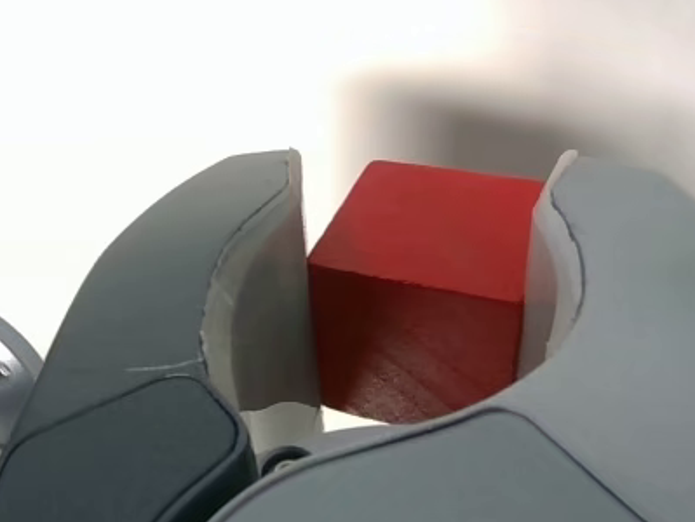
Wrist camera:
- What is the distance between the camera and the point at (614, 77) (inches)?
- 8.0 in.
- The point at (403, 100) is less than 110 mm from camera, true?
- No.
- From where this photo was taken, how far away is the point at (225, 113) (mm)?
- 244 mm.
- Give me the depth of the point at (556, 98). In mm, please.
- 211 mm.
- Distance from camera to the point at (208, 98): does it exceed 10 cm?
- Yes.
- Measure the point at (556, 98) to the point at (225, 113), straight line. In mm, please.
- 114 mm.
